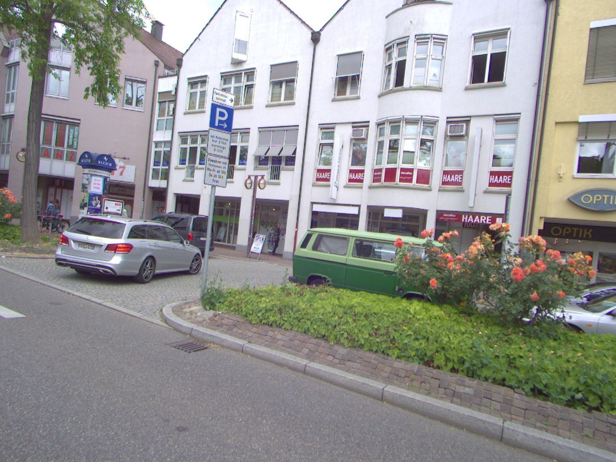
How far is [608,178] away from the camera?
548 inches

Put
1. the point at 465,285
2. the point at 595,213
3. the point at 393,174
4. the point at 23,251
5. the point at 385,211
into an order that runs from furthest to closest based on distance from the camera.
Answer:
the point at 385,211 → the point at 393,174 → the point at 595,213 → the point at 23,251 → the point at 465,285

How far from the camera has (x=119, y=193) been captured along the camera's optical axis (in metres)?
30.2

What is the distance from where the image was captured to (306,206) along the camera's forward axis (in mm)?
19706

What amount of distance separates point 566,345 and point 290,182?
658 inches

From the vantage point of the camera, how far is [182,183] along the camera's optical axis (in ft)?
80.0

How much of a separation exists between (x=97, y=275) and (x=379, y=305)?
7.09 metres

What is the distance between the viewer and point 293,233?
65.6 ft

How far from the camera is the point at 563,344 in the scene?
15.7ft

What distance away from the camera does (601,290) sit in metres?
9.45

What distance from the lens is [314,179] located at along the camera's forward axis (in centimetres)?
1976

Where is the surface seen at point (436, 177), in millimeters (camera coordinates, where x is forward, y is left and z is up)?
(16666, -5544, 2230)

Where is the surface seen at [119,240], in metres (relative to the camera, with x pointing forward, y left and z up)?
(8.20, 4.12, -0.20)

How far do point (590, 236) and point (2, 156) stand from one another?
118ft

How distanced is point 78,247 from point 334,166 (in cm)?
1258

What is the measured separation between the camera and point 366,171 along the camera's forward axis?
59.7 feet

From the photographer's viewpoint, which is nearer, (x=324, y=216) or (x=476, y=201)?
(x=476, y=201)

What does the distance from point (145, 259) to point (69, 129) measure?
23.4 metres

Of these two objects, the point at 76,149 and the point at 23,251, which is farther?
the point at 76,149

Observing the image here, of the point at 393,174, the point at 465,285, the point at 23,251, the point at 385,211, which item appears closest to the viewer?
the point at 465,285

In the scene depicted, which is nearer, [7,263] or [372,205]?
[7,263]

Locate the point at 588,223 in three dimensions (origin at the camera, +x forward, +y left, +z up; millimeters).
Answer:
(15116, -10928, 288)

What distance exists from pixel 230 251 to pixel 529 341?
59.4 ft
